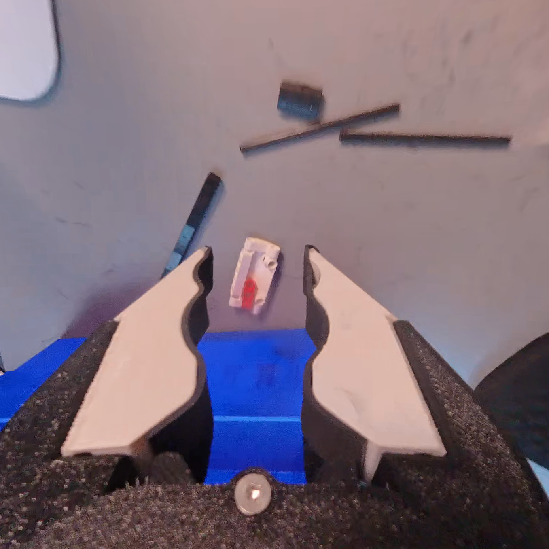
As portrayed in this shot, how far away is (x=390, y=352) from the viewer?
0.085 metres

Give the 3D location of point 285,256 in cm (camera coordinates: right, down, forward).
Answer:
(0.7, -1.2, 24.0)

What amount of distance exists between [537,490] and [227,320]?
22.7 cm

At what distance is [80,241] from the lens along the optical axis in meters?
0.248

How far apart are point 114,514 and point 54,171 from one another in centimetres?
24.7

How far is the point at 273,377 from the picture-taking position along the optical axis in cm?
20.3

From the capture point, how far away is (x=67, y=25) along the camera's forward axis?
0.191m

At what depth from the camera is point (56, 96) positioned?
207 mm

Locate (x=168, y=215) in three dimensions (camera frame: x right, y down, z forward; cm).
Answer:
(-7.7, -4.2, 23.3)

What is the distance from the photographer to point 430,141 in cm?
19.9

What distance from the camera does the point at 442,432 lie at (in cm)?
6.6

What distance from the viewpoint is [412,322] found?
9.93 inches

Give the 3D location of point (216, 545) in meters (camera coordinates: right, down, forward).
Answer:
(-0.008, 0.039, 0.044)

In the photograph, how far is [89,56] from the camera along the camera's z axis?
197mm
